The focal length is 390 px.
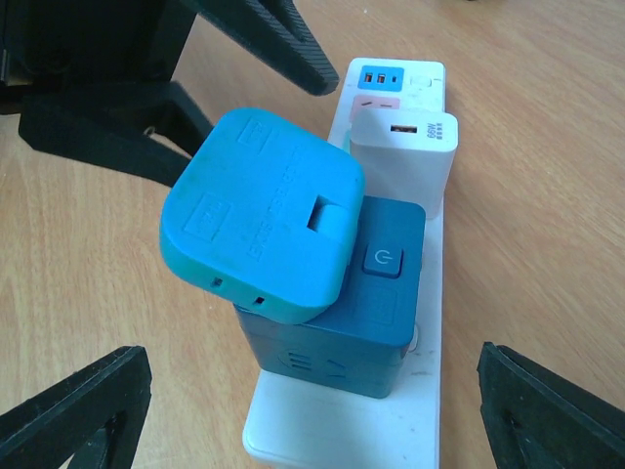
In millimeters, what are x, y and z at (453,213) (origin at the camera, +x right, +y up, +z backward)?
(96, 12, -255)

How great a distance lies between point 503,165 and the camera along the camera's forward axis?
0.918ft

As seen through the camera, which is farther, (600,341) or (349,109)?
(349,109)

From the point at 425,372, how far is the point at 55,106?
0.560 feet

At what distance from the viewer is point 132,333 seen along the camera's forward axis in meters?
0.216

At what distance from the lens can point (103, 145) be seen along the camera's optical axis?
4.97 inches

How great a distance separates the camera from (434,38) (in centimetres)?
39.6

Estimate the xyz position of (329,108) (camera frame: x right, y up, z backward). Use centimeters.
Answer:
(1.7, 10.6, -33.2)

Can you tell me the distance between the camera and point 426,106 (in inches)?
10.94

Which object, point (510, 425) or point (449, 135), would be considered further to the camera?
point (449, 135)

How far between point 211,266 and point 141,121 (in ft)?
0.288

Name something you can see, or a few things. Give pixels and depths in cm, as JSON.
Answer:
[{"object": "white socket", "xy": [342, 430], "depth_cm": 15.2}]

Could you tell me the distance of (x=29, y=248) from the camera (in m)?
0.258

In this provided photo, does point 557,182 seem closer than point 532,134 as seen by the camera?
Yes

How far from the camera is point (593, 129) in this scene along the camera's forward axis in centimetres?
29.8

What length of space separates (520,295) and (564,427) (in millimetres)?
172

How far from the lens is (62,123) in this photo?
0.123 m

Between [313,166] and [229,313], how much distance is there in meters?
0.123
